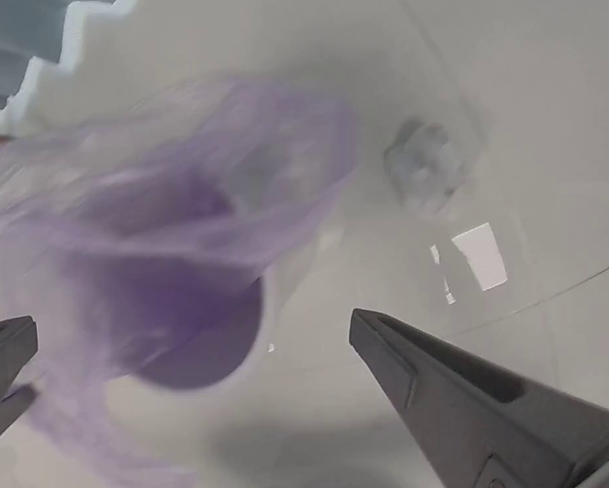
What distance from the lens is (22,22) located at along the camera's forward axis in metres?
0.405

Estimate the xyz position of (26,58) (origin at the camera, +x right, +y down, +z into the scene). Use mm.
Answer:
(-620, -405, 519)

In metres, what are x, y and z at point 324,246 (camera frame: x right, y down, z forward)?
(0.028, 0.004, 0.489)

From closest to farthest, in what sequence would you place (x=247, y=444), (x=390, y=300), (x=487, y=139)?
(x=487, y=139) → (x=390, y=300) → (x=247, y=444)

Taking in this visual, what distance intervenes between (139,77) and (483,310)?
0.655 metres

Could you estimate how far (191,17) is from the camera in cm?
46.7

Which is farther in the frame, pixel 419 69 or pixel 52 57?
pixel 52 57

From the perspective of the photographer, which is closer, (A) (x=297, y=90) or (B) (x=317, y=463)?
(A) (x=297, y=90)

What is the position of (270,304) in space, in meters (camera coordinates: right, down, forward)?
(-0.023, 0.044, 0.257)

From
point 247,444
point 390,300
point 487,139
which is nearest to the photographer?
point 487,139

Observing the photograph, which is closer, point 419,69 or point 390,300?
point 419,69

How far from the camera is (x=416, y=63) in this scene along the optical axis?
1.359 ft

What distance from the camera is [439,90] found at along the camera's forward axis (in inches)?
16.37

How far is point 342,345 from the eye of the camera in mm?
508

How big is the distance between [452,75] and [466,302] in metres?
0.285

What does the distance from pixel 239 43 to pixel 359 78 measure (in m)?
0.195

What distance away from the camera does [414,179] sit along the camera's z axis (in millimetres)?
407

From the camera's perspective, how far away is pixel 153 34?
1.601 ft

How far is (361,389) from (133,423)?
1.585 ft

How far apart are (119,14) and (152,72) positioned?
172mm

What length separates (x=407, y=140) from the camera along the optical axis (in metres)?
0.412

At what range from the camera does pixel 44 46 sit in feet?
1.558

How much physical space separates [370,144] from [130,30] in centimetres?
48.9
